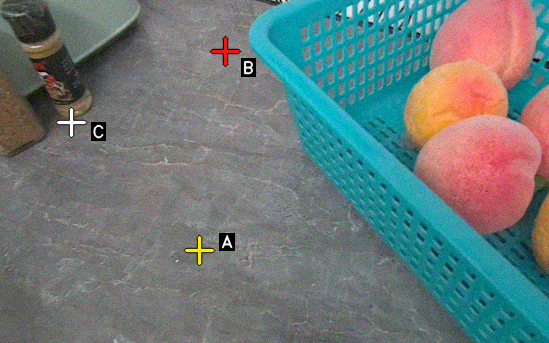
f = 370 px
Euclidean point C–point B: 19.2 centimeters.
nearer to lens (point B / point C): Point C.
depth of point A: 28.7 centimeters.
